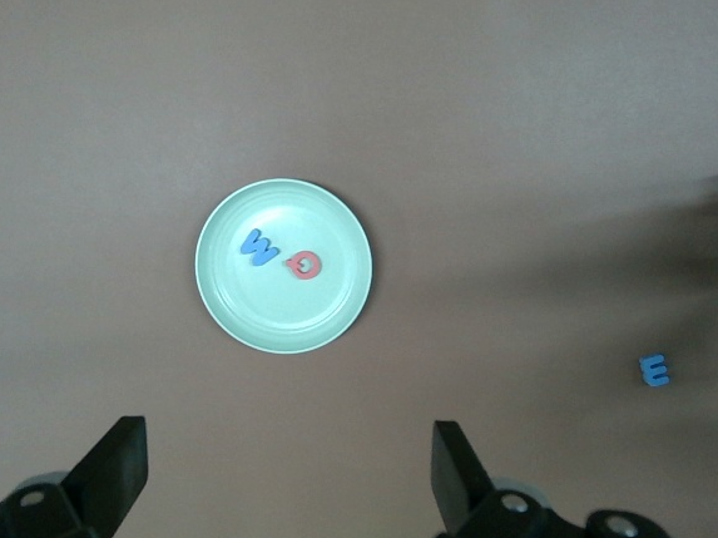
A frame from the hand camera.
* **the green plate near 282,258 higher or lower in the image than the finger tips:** higher
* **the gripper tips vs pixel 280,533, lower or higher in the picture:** higher
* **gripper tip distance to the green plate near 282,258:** 40.8 cm
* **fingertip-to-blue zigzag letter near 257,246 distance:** 41.0 cm
